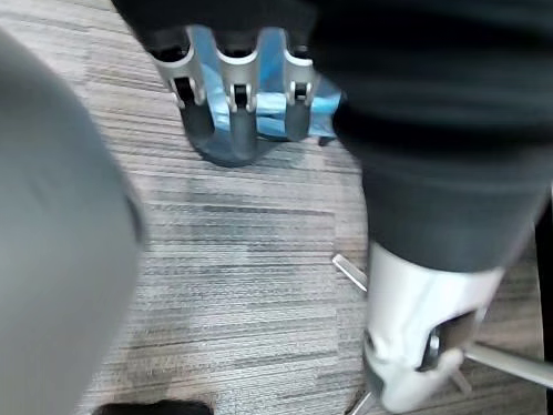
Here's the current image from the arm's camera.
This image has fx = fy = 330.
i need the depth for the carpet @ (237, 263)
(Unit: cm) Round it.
60 cm, roughly.

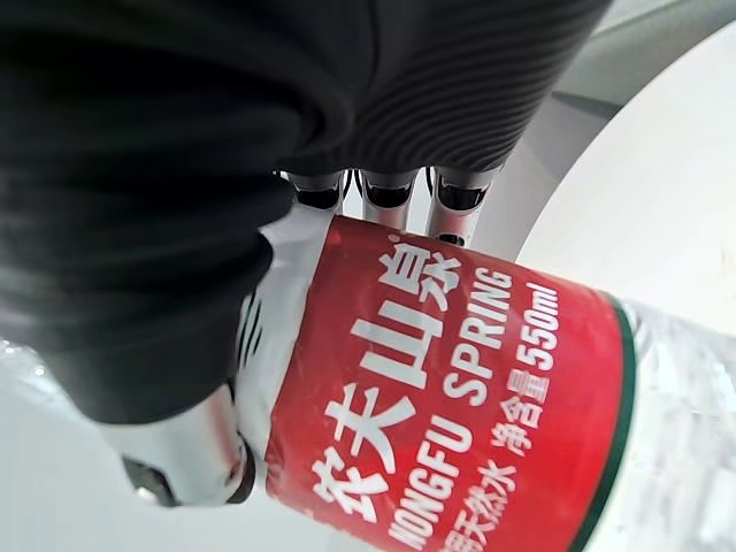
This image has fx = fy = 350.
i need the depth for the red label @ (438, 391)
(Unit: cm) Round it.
8 cm, roughly.

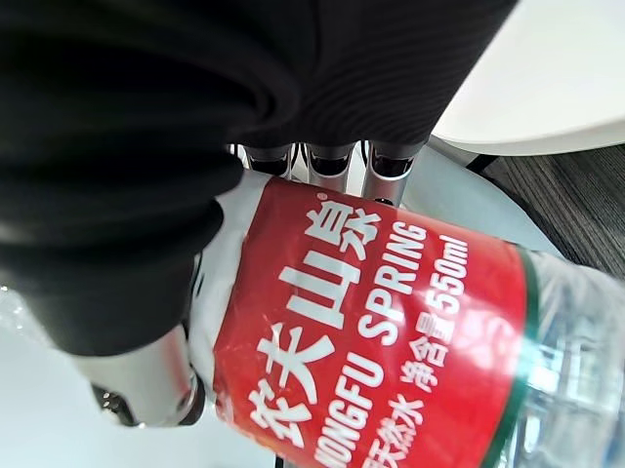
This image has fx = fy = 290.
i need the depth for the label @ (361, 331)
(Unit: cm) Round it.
7 cm, roughly.

